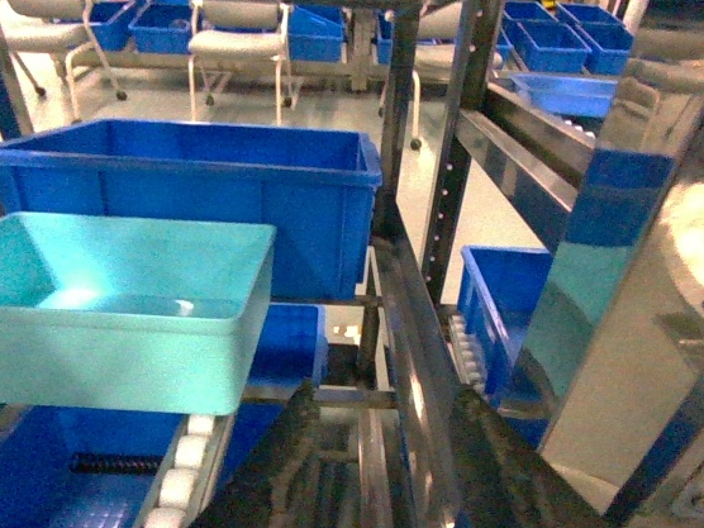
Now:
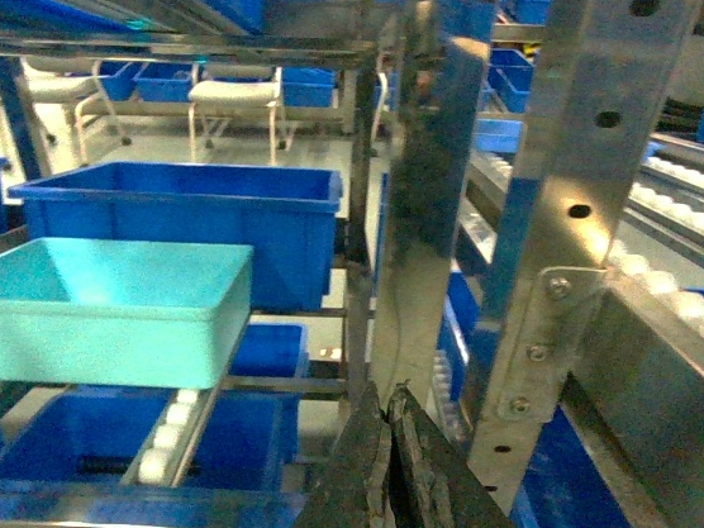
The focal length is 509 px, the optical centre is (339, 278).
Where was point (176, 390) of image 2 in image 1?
[187, 416]
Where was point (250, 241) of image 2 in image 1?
[271, 219]
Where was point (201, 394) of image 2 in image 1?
[219, 420]
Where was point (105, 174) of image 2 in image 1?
[95, 133]
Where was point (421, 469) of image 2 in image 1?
on the gripper
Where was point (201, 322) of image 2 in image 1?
[219, 336]
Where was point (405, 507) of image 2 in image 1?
on the gripper
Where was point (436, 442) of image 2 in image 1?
on the gripper
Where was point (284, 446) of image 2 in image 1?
hidden
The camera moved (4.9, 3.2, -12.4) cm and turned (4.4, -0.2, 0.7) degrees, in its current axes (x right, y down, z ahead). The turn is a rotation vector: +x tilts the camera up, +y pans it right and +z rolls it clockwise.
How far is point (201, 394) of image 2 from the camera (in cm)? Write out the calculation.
In image 1: (219, 420)
Lens distortion: small
Without the rotation = (219, 420) rotated by (-4.4, 0.2, -0.7) degrees = (220, 465)
Parallax in y = 465 - 394 = 71 px
Pixels from centre = 465 - 278 = 187 px
Depth = (focal length * move down - pixels from centre * move ahead) / parallax = (509 * 3.2 - 187 * (-12.4)) / 71 = (1628.8 - (-2318.8)) / 71 = 3947.6 / 71 = 55.6 cm
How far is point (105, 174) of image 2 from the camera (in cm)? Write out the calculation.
In image 1: (95, 133)
Lens distortion: small
Without the rotation = (95, 133) rotated by (-4.4, 0.2, -0.7) degrees = (100, 178)
Parallax in x = 100 - 105 = -5 px, too small to triangulate
Depth ≈ 99.7 cm
